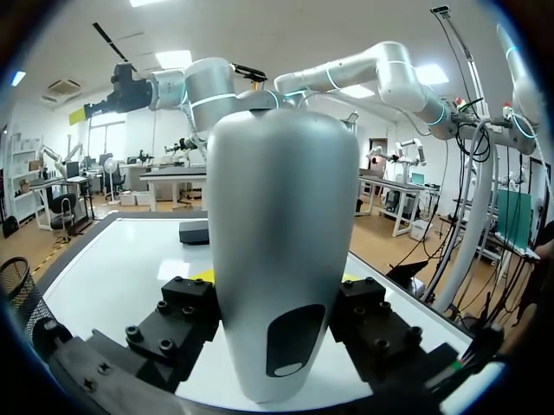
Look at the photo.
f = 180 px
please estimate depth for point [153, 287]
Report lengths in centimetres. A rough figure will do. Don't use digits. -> Nineteen centimetres
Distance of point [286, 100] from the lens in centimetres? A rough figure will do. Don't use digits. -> Fifty-five centimetres
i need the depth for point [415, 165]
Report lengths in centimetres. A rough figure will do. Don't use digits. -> Two hundred seventy-one centimetres
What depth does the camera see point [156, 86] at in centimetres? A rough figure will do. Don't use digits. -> Twenty-six centimetres
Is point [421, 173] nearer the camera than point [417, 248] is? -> No
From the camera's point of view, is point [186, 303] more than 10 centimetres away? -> No
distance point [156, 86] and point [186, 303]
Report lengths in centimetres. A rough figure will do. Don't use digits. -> Forty centimetres
